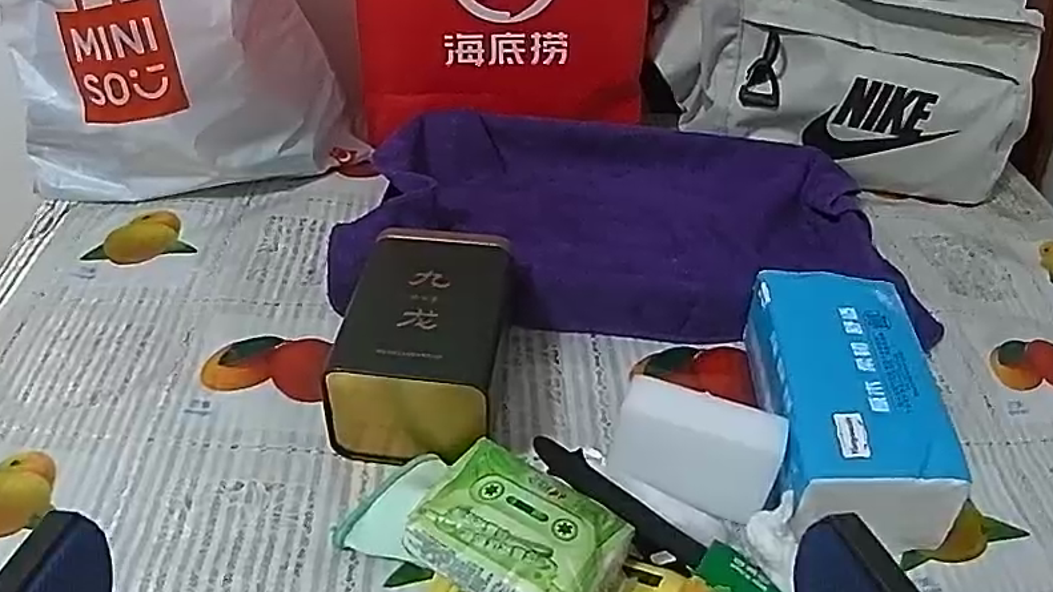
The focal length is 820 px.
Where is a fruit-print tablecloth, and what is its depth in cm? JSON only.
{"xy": [230, 426], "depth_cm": 43.2}
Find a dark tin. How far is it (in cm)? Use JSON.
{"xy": [421, 346], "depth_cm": 38.8}
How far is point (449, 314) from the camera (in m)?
0.407
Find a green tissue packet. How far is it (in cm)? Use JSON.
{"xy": [515, 538], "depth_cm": 29.1}
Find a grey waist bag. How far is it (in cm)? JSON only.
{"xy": [853, 80], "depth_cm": 58.4}
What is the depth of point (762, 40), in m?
0.601
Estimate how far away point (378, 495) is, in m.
0.378
